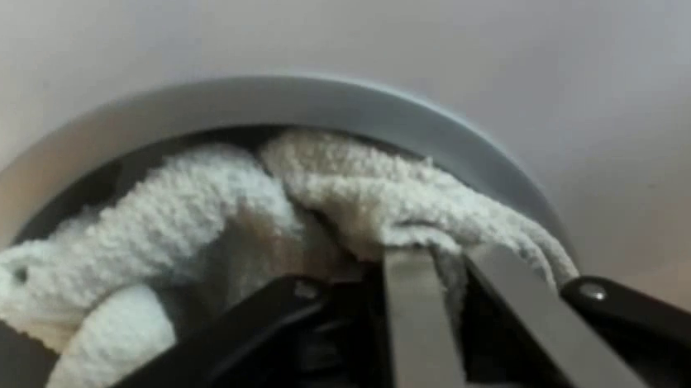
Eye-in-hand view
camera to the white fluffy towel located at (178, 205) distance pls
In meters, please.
It's about 0.122 metres away.
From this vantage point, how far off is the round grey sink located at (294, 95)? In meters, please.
Around 0.121 metres.
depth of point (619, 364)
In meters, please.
0.095 metres.
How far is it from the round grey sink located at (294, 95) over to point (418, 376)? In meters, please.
That's roughly 0.060 metres.
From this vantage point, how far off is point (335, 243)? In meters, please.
I'd estimate 0.132 metres.
